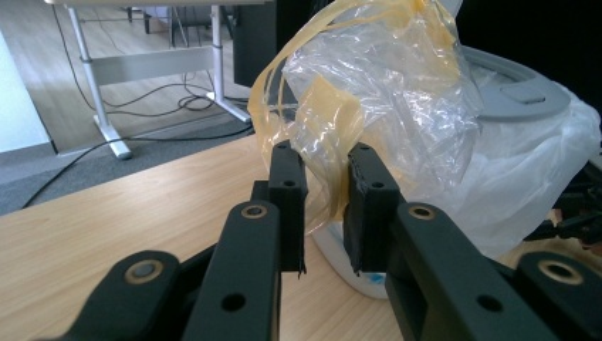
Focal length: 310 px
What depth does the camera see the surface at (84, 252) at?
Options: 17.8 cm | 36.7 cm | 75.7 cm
36.7 cm
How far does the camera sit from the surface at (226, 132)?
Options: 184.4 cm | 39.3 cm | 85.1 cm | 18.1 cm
184.4 cm
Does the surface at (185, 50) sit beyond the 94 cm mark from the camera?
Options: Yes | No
Yes
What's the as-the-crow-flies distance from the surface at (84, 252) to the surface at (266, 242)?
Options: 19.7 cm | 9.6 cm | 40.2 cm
40.2 cm
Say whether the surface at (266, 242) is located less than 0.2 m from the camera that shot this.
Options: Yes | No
Yes
